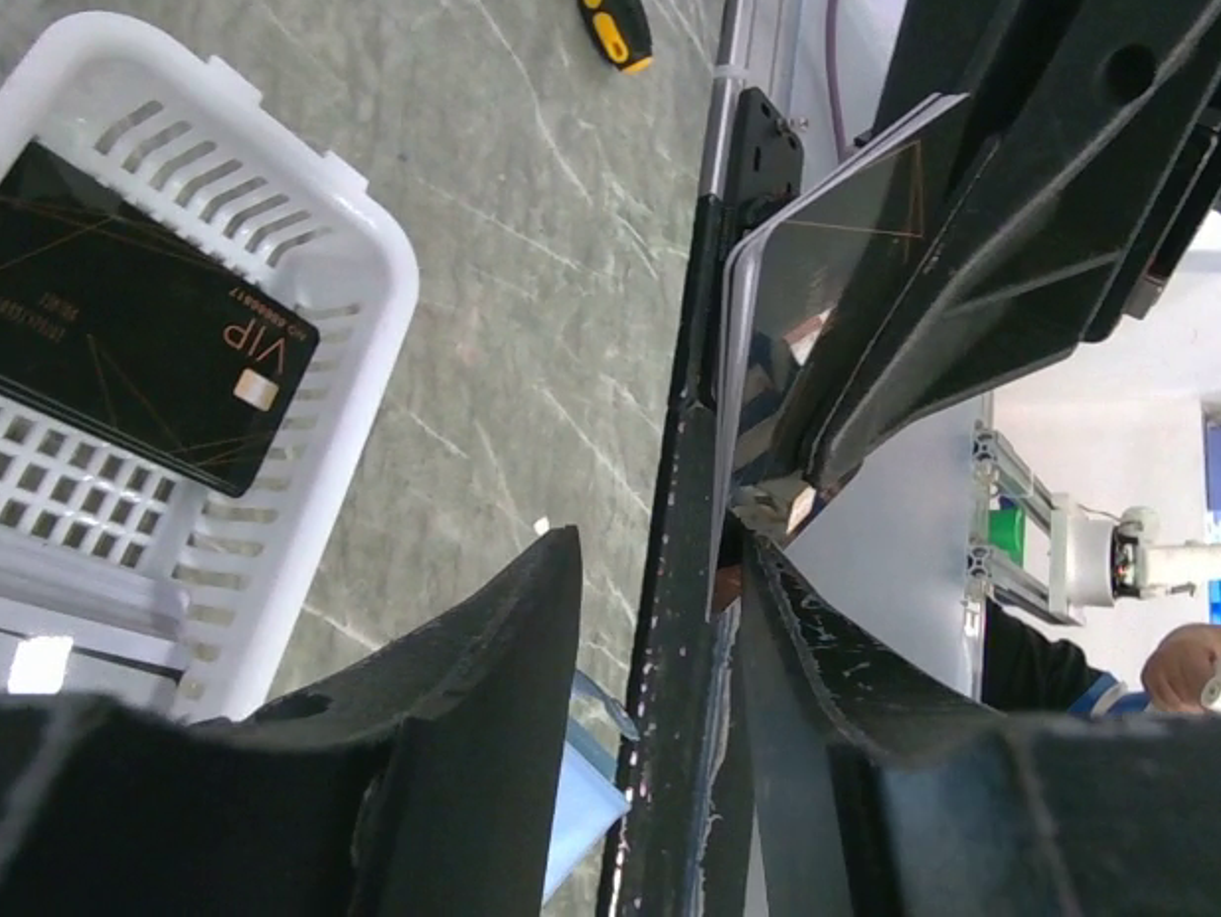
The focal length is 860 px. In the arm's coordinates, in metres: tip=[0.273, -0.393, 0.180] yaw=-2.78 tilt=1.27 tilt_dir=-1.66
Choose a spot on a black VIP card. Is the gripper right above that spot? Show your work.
Black VIP card: at (81, 313)
Going straight down, the gripper lands at: (270, 552)
Gap right in the image ≈ -0.044 m
Gap up in the image ≈ 0.057 m
Image right, in the arm's axes = (cos(yaw), sin(yaw)) = (cos(-2.78), sin(-2.78)) = (-0.935, -0.354)
Image up, in the arm's axes = (-sin(yaw), cos(yaw)) = (0.354, -0.935)
Move = gap right × image right + gap up × image up = -0.044 × (-0.935, -0.354) + 0.057 × (0.354, -0.935) = (0.061, -0.038) m
New position = tip + move = (0.273, -0.393) + (0.061, -0.038) = (0.334, -0.431) m
Distance to move = √(0.061² + (-0.038)²) = 0.072 m
Lined up (within 0.02 m)? 0.072 ≥ 0.02, so no
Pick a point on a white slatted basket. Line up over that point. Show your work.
White slatted basket: at (145, 111)
Going straight down, the gripper lands at: (270, 552)
Gap right in the image ≈ -0.040 m
Gap up in the image ≈ 0.108 m
Image right, in the arm's axes = (cos(yaw), sin(yaw)) = (cos(-2.78), sin(-2.78)) = (-0.935, -0.354)
Image up, in the arm's axes = (-sin(yaw), cos(yaw)) = (0.354, -0.935)
Move = gap right × image right + gap up × image up = -0.040 × (-0.935, -0.354) + 0.108 × (0.354, -0.935) = (0.076, -0.087) m
New position = tip + move = (0.273, -0.393) + (0.076, -0.087) = (0.349, -0.480) m
Distance to move = √(0.076² + (-0.087)²) = 0.116 m
Lined up to begin with (within 0.02 m)? 0.116 ≥ 0.02, so no
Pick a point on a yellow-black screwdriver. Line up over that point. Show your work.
Yellow-black screwdriver: at (611, 6)
Going straight down, the gripper lands at: (270, 552)
Gap right in the image ≈ 0.143 m
Gap up in the image ≈ 0.247 m
Image right, in the arm's axes = (cos(yaw), sin(yaw)) = (cos(-2.78), sin(-2.78)) = (-0.935, -0.354)
Image up, in the arm's axes = (-sin(yaw), cos(yaw)) = (0.354, -0.935)
Move = gap right × image right + gap up × image up = 0.143 × (-0.935, -0.354) + 0.247 × (0.354, -0.935) = (-0.046, -0.282) m
New position = tip + move = (0.273, -0.393) + (-0.046, -0.282) = (0.227, -0.675) m
Distance to move = √((-0.046)² + (-0.282)²) = 0.286 m
Lined up to begin with (within 0.02 m)? 0.286 ≥ 0.02, so no
